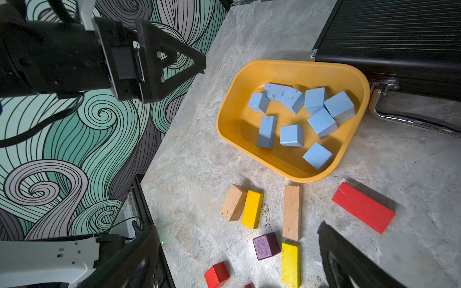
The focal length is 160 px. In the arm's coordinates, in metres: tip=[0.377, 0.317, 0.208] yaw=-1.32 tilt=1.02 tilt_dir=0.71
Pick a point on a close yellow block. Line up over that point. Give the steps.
Close yellow block: pixel (253, 203)
Spot straight below the gripper: (313, 225)
Offset right in the picture ≈ -0.094 m
Offset up in the picture ≈ 0.031 m
Picture right, in the arm's axes = (cos(yaw), sin(yaw)) = (cos(-1.32), sin(-1.32)) = (0.248, -0.969)
Picture up, in the arm's axes = (-sin(yaw), cos(yaw)) = (0.969, 0.248)
Move = offset right × picture right + offset up × picture up = -0.094 × (0.248, -0.969) + 0.031 × (0.969, 0.248) = (0.007, 0.099) m
New position = tip + move = (0.377, 0.317) + (0.007, 0.099) = (0.384, 0.416) m
Length of the move = √(0.007² + 0.099²) = 0.099 m
Lined up before moving (within 0.02 m)? 0.099 ≥ 0.02, so no
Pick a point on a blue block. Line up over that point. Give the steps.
Blue block: pixel (317, 155)
Spot straight below the gripper: (313, 225)
Offset right in the picture ≈ 0.029 m
Offset up in the picture ≈ 0.088 m
Picture right, in the arm's axes = (cos(yaw), sin(yaw)) = (cos(-1.32), sin(-1.32)) = (0.248, -0.969)
Picture up, in the arm's axes = (-sin(yaw), cos(yaw)) = (0.969, 0.248)
Move = offset right × picture right + offset up × picture up = 0.029 × (0.248, -0.969) + 0.088 × (0.969, 0.248) = (0.092, -0.006) m
New position = tip + move = (0.377, 0.317) + (0.092, -0.006) = (0.469, 0.311) m
Length of the move = √(0.092² + (-0.006)²) = 0.092 m
Lined up before moving (within 0.02 m)? 0.092 ≥ 0.02, so no
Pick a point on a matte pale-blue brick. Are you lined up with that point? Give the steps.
Matte pale-blue brick: pixel (292, 135)
Spot straight below the gripper: (313, 225)
Offset right in the picture ≈ -0.004 m
Offset up in the picture ≈ 0.127 m
Picture right, in the arm's axes = (cos(yaw), sin(yaw)) = (cos(-1.32), sin(-1.32)) = (0.248, -0.969)
Picture up, in the arm's axes = (-sin(yaw), cos(yaw)) = (0.969, 0.248)
Move = offset right × picture right + offset up × picture up = -0.004 × (0.248, -0.969) + 0.127 × (0.969, 0.248) = (0.122, 0.035) m
New position = tip + move = (0.377, 0.317) + (0.122, 0.035) = (0.499, 0.352) m
Length of the move = √(0.122² + 0.035²) = 0.127 m
Lined up (within 0.02 m)? 0.127 ≥ 0.02, so no
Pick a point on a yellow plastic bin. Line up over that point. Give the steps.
Yellow plastic bin: pixel (305, 75)
Spot straight below the gripper: (313, 225)
Offset right in the picture ≈ 0.034 m (as if seen from straight overhead; perspective puts the point's pixel left of the landing spot)
Offset up in the picture ≈ 0.221 m
Picture right, in the arm's axes = (cos(yaw), sin(yaw)) = (cos(-1.32), sin(-1.32)) = (0.248, -0.969)
Picture up, in the arm's axes = (-sin(yaw), cos(yaw)) = (0.969, 0.248)
Move = offset right × picture right + offset up × picture up = 0.034 × (0.248, -0.969) + 0.221 × (0.969, 0.248) = (0.223, 0.022) m
New position = tip + move = (0.377, 0.317) + (0.223, 0.022) = (0.600, 0.339) m
Length of the move = √(0.223² + 0.022²) = 0.224 m
Lined up before moving (within 0.02 m)? 0.224 ≥ 0.02, so no
